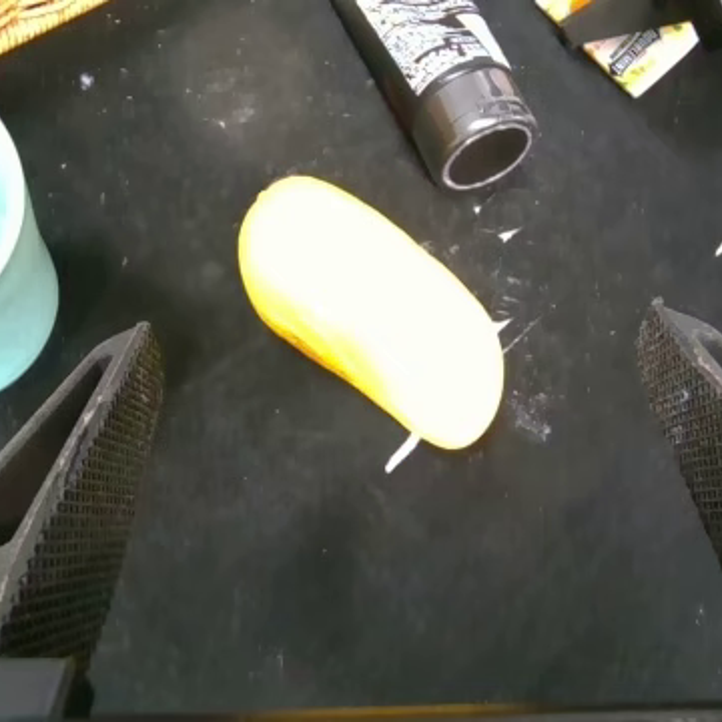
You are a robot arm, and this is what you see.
The long yellow mango is approximately 2.2 inches in width.
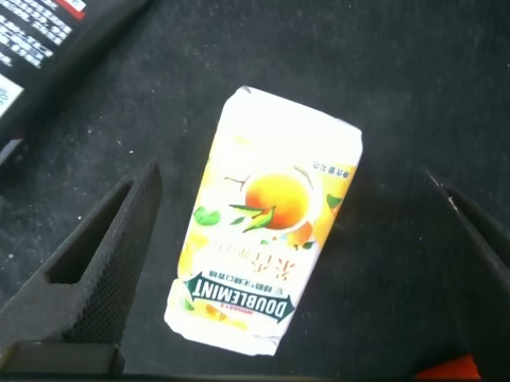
The white-and-yellow Doublemint gum pack is approximately 1.6 inches in width.
